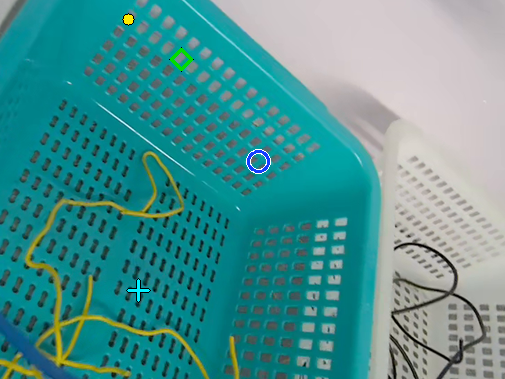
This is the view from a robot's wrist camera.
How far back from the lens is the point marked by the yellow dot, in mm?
285 mm

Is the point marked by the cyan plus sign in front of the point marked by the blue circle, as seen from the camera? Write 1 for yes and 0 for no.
1

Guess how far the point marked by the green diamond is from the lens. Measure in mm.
307 mm

